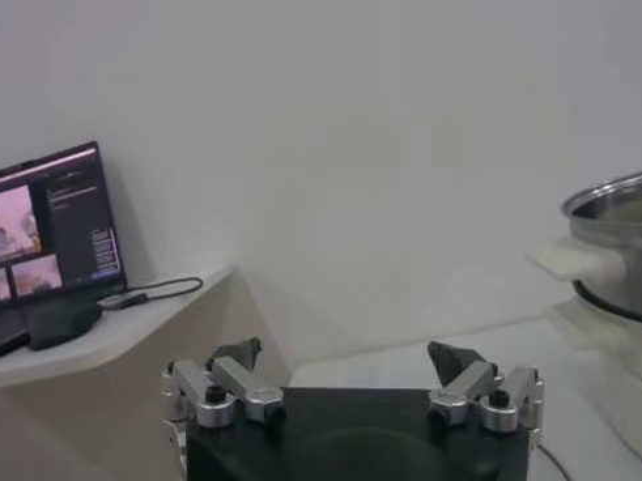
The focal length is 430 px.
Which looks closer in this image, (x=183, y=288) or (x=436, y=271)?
(x=183, y=288)

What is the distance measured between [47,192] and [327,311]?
0.538 metres

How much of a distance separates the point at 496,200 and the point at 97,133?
68.1 cm

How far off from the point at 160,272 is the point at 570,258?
2.154ft

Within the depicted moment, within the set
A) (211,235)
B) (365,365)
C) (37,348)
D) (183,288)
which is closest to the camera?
(37,348)

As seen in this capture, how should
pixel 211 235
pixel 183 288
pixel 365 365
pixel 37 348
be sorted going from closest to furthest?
pixel 37 348 < pixel 183 288 < pixel 365 365 < pixel 211 235

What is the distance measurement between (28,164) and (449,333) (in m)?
0.789

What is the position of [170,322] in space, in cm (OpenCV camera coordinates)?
(-27.3, 14.8, 78.4)

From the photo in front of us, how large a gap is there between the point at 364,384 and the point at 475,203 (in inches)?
12.51

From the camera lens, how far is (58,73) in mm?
759

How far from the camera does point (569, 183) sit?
62.0cm

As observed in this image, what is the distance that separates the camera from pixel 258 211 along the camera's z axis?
72.2 cm

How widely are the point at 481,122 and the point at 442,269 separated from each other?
230 millimetres

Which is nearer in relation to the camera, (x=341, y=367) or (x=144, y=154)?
(x=341, y=367)

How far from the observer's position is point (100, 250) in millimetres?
746

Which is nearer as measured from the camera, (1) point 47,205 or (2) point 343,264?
(2) point 343,264

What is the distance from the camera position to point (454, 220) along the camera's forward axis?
66.1cm

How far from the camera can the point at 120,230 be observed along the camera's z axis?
77.9 cm

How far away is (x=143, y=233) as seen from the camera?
2.529ft

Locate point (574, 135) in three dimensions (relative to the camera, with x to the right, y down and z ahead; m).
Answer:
(0.365, -0.151, 0.609)

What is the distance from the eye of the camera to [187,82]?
2.338 ft

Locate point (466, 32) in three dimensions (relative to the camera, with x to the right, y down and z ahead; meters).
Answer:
(0.210, -0.301, 0.616)

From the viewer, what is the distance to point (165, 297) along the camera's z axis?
57.8cm
